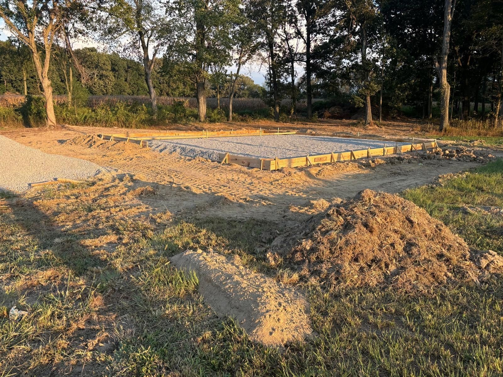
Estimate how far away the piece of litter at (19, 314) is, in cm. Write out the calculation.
Endpoints: (8, 313), (27, 313)
Real span ~ 14.4 cm
Span in the image = 27 - 8 = 19 px
Focal length ~ 330 px
Depth = focal length * real span / span in the image = 330 * 14.4 / 19 = 250.1 cm
